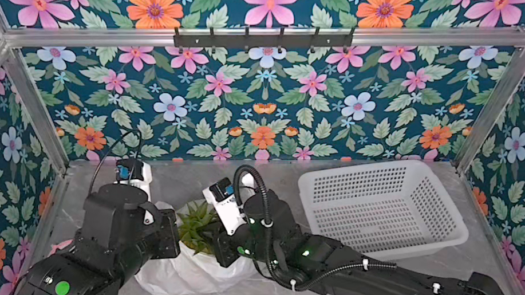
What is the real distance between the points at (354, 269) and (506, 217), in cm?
73.6
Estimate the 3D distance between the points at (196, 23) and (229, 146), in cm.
37.1
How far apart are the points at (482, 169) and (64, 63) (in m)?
1.147
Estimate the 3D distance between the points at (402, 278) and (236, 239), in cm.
28.1
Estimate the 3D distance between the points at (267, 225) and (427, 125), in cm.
77.7
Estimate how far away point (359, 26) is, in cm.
94.8
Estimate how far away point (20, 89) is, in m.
1.037
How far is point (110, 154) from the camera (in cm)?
124.2
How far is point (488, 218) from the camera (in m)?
1.155
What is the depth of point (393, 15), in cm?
92.8
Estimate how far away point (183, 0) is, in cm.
89.5
